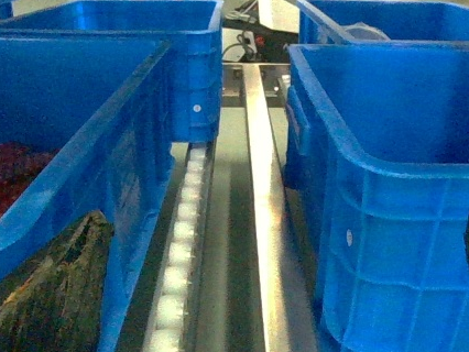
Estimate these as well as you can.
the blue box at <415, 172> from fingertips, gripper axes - 7.3cm to the right, 5.8cm down, 10.5cm forward
